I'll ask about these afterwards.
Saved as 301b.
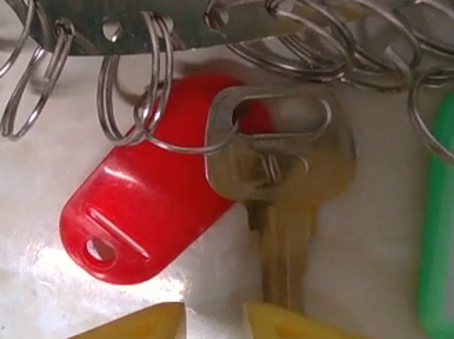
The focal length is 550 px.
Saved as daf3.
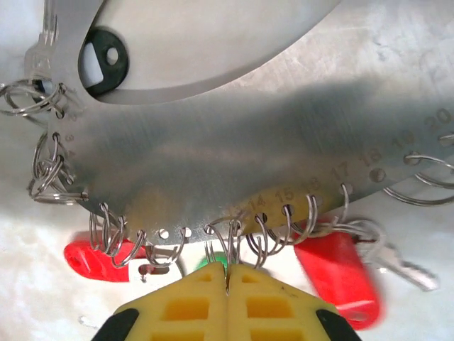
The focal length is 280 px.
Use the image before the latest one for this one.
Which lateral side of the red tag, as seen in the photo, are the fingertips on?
right
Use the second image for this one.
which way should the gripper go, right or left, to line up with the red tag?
right
